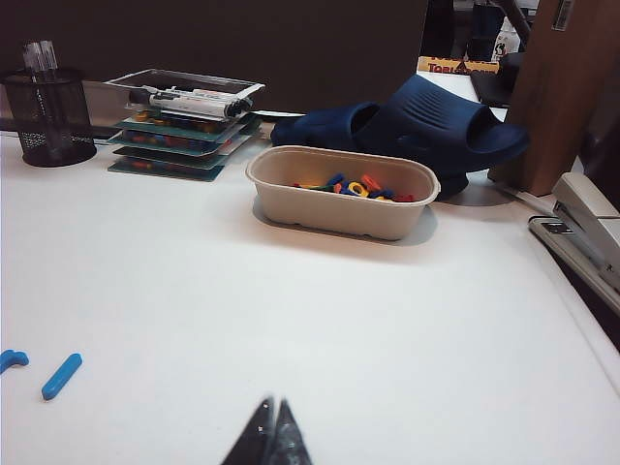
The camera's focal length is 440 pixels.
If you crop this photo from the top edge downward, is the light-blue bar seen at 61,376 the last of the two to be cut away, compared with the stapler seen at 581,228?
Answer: Yes
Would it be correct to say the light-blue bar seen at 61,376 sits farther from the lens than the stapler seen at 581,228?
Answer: No
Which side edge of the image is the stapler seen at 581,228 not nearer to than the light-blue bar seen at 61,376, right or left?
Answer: Left
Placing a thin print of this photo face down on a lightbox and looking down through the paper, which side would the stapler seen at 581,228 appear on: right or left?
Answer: Left
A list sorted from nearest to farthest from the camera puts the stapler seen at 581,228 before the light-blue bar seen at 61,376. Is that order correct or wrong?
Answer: Wrong
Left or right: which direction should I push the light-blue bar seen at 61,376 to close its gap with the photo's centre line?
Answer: Right
